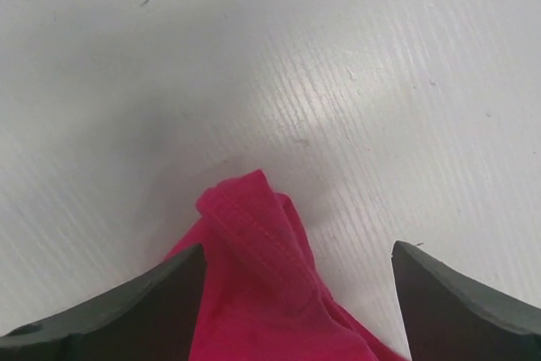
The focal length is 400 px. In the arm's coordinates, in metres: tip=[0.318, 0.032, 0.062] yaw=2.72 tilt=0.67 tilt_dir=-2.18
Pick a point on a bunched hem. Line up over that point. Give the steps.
Bunched hem: at (255, 232)
Spot straight below the gripper: (287, 219)
Offset right in the picture ~ -0.017 m
Offset up in the picture ~ 0.003 m
Picture right, in the arm's axes = (cos(yaw), sin(yaw)) = (cos(2.72), sin(2.72)) = (-0.912, 0.409)
Picture up, in the arm's axes = (-sin(yaw), cos(yaw)) = (-0.409, -0.912)
Move = offset right * picture right + offset up * picture up = -0.017 * (-0.912, 0.409) + 0.003 * (-0.409, -0.912) = (0.014, -0.010) m
Goal = tip + move = (0.318, 0.032) + (0.014, -0.010) = (0.332, 0.022) m
Distance to move = sqrt(0.014**2 + (-0.010)**2) = 0.017 m
Lined up already (within 0.02 m)? 0.017 < 0.02, so yes
